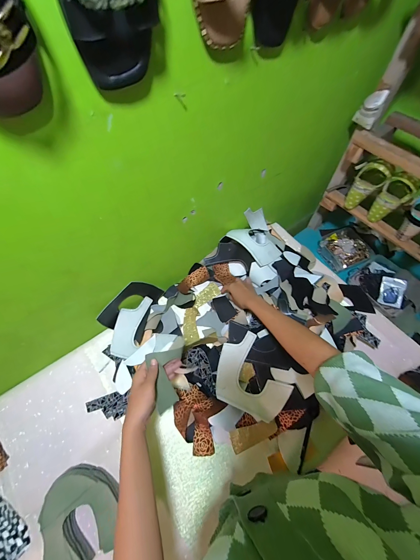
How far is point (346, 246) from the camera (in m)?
0.91
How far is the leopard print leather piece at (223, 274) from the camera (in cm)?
74.5
